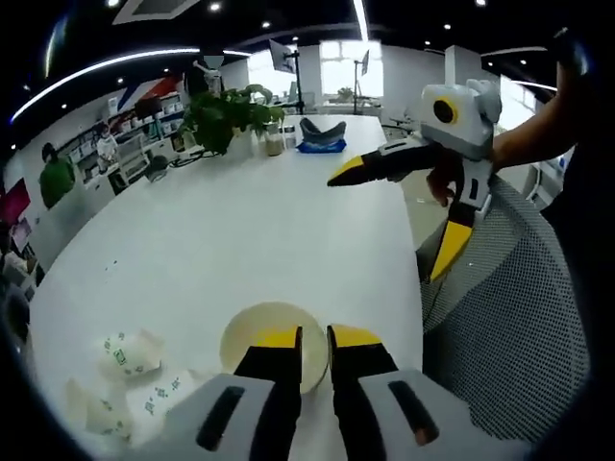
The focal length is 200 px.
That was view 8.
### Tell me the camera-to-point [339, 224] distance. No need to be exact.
Along the camera's viewing axis, point [339, 224] is 14 inches out.

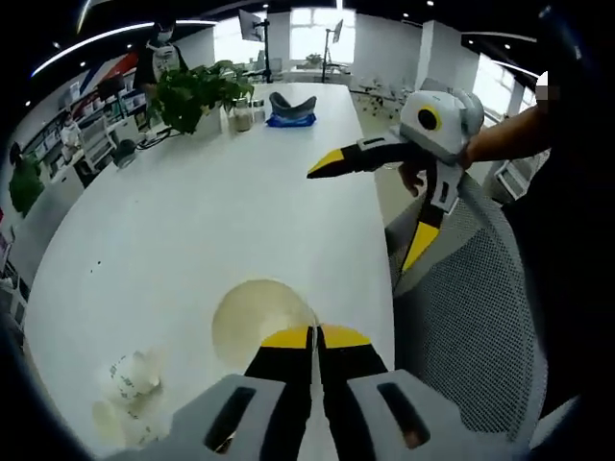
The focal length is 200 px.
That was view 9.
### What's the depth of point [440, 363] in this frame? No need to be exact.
The depth of point [440, 363] is 7 inches.

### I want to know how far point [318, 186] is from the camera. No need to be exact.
The camera sees point [318, 186] at a depth of 17 inches.

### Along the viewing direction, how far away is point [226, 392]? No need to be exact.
Point [226, 392] lies at roughly 2 inches from the camera.

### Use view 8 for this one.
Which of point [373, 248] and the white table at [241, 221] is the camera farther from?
Between point [373, 248] and the white table at [241, 221], the more distant from the lens is the white table at [241, 221].

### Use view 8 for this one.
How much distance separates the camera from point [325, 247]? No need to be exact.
Point [325, 247] has a depth from the camera of 13 inches.

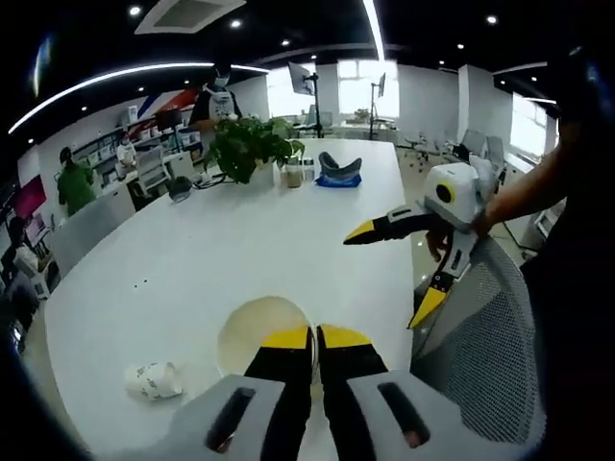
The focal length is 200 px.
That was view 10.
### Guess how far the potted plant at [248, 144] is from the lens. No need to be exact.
The z-distance from the camera to the potted plant at [248, 144] is 25 inches.

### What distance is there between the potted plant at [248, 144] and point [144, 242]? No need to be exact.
The estimated distance from point [144, 242] to the potted plant at [248, 144] is 20 inches.

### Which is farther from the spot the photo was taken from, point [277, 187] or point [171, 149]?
From the camera's viewpoint, the farther of point [277, 187] and point [171, 149] is point [171, 149].

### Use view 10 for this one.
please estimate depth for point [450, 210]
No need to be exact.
The depth of point [450, 210] is 7 inches.

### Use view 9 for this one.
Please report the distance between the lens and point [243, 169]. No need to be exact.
From the lens, point [243, 169] is about 18 inches away.

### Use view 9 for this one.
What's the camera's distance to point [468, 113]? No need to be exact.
In camera coordinates, point [468, 113] has a depth of 5 inches.

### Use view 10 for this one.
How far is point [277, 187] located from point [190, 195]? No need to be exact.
The segment joining point [277, 187] and point [190, 195] has a length of 18 inches.

